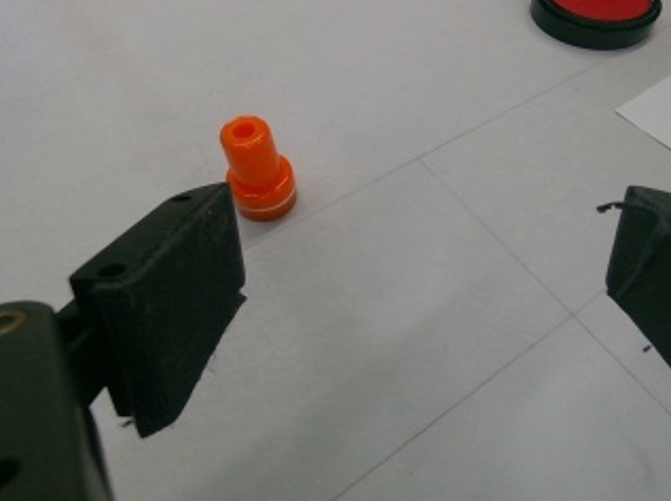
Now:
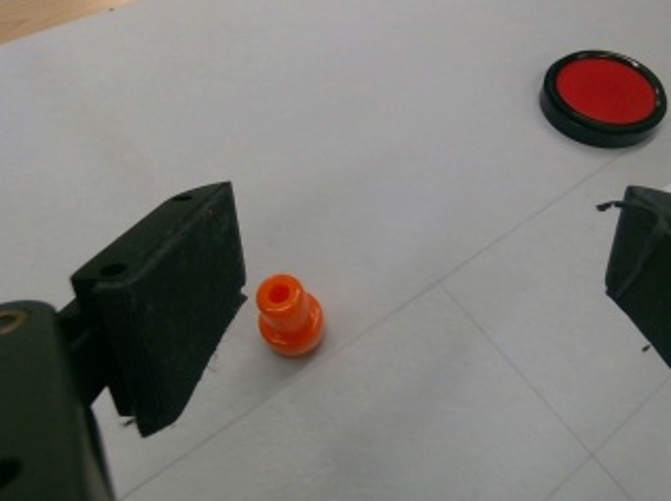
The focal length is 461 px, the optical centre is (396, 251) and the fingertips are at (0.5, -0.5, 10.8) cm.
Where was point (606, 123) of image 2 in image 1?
[599, 20]
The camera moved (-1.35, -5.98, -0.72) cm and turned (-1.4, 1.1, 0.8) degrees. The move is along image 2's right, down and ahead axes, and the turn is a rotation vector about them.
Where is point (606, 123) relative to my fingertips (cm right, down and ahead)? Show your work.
In image 1: (599, 20)
Lens distortion: small
With the camera's turn undone = (599, 20) rotated by (1.4, -1.1, -0.8) degrees = (588, 5)
Parallax in y = 5 - 123 = -118 px
Pixels from centre = 5 - 251 = -246 px
Depth = (focal length * move down - pixels from centre * move ahead) / parallax = (461 * (-5.98) - (-246) * (-0.72)) / (-118) = (-2756.78 - 177.12) / (-118) = -2933.9 / (-118) = 24.9 cm
Right of the camera = (x - centre x) * depth / focal length = (606 - 396) * 24.9 / 461 = 11.3 cm
Down from the camera = (y - centre y) * depth / focal length = (123 - 251) * 24.9 / 461 = -6.9 cm
From the fingertips = (right, down, depth) - fingertips = (11.3, -6.9, 24.9) - (0.5, -0.5, 10.8) = (10.8, -6.4, 14.1) cm
Between the fingers? no
